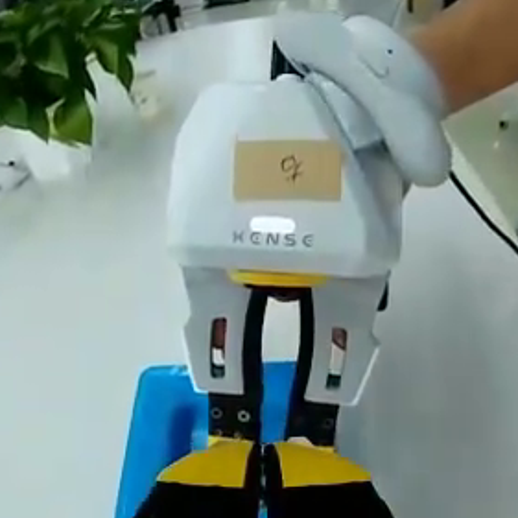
**Question:** Can you tell me whether the tan sticker at (275, 168) or the blue tray at (168, 426) is closer to the camera?
**Answer:** the tan sticker

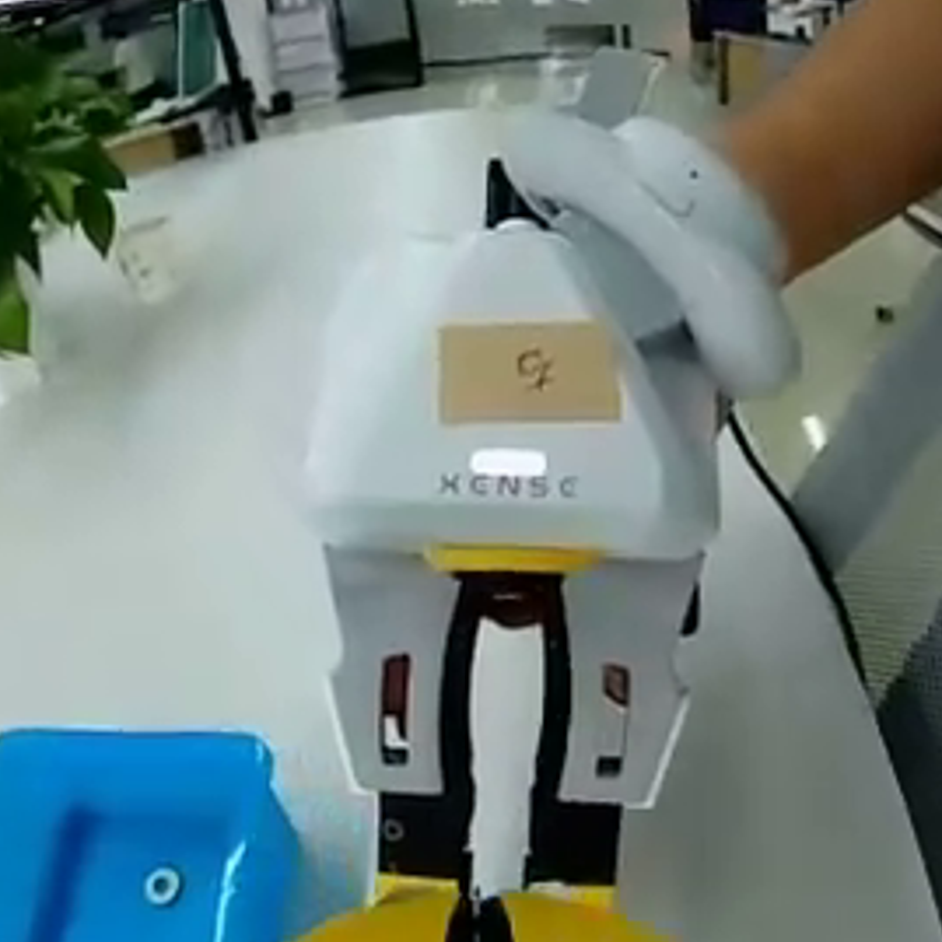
**Question:** Can you tell me whether the blue container at (113, 898) or the tan sticker at (509, 372) is closer to the camera?
**Answer:** the tan sticker

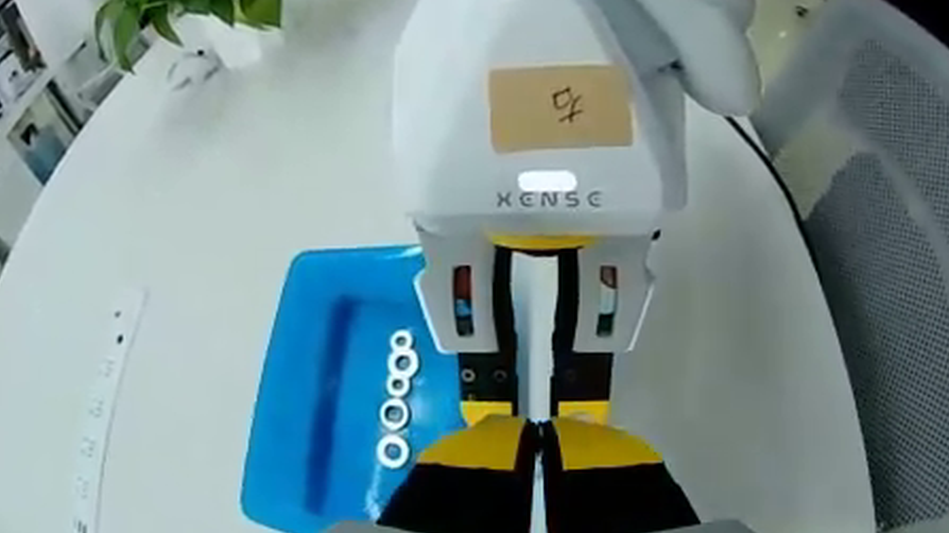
**Question:** Can you tell me whether the tan sticker at (542, 107) or the blue tray at (317, 474) is closer to the camera?
**Answer:** the tan sticker

